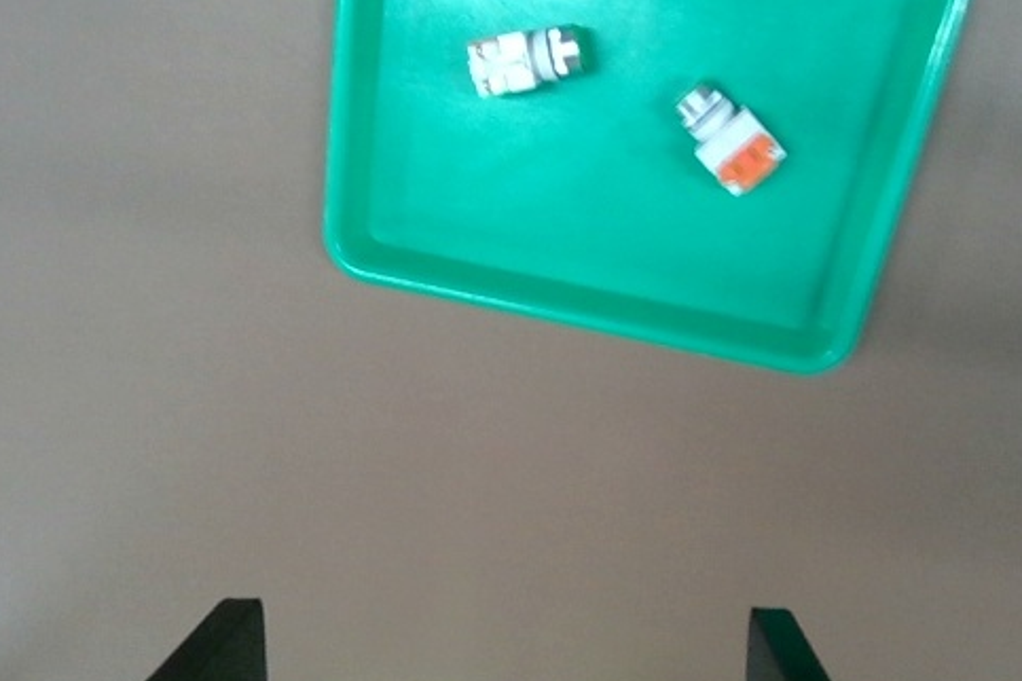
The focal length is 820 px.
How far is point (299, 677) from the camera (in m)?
0.699
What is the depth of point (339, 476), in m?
0.614
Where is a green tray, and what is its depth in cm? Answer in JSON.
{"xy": [563, 204], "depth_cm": 51.3}
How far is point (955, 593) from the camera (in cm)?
57.5
